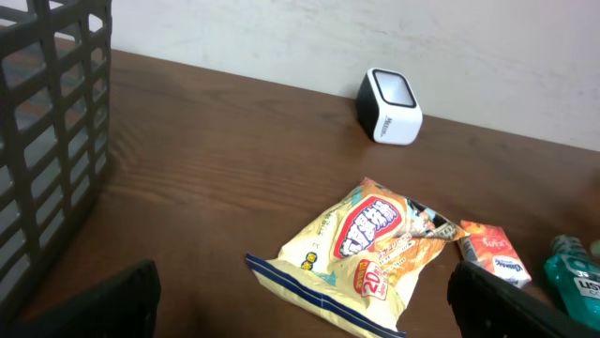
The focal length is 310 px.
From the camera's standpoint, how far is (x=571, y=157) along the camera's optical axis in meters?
0.72

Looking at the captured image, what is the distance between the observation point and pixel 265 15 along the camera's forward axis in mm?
522

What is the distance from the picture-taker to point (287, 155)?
16.59 inches

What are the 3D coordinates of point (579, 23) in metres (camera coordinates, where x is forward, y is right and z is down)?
(0.585, 0.538, -0.284)

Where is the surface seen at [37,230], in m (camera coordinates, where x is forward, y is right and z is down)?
(0.181, -0.160, 0.037)

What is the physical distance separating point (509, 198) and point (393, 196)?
30.2cm

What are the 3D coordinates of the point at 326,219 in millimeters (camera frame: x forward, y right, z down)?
(296, 24, 48)

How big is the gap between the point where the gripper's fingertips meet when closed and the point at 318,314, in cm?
15.6

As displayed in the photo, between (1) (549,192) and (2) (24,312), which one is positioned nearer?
(2) (24,312)

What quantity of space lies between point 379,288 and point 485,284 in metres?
0.15

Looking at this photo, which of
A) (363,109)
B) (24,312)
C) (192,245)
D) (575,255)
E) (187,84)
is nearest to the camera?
(24,312)

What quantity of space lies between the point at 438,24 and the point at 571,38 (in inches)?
11.36

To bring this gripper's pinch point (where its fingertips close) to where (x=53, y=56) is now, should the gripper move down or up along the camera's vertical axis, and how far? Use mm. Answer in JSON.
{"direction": "up", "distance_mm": 91}

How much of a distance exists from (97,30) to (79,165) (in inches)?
3.76

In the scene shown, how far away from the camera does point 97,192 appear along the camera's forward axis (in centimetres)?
29.1

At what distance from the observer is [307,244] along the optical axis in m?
0.29

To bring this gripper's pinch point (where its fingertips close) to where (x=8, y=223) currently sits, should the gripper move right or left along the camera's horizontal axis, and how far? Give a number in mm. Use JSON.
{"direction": "left", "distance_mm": 148}

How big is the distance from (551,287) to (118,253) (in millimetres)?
465

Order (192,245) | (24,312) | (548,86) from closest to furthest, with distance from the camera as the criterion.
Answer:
(24,312) → (192,245) → (548,86)

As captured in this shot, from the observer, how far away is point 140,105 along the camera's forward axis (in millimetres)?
420

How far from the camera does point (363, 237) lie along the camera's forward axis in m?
0.28

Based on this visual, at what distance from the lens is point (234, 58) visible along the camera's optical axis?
1.840 ft

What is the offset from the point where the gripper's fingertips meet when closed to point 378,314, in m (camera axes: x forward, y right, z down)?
(0.107, 0.052, 0.063)

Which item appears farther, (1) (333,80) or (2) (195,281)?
(1) (333,80)

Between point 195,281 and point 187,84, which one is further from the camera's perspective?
point 187,84

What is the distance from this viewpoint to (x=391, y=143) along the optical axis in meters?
0.52

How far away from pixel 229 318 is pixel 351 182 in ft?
0.78
